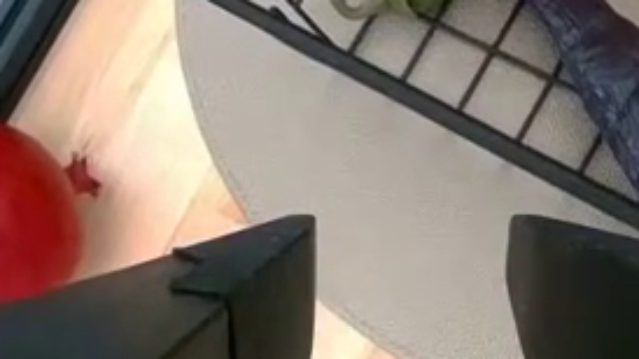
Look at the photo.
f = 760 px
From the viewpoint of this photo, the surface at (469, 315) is 27.9 centimetres away.
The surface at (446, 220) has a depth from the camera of 29.1 centimetres.
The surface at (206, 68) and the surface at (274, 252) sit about 26.8 centimetres from each other.
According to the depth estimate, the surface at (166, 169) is 32.7 centimetres from the camera.
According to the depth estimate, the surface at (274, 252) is 7.6 centimetres from the camera.
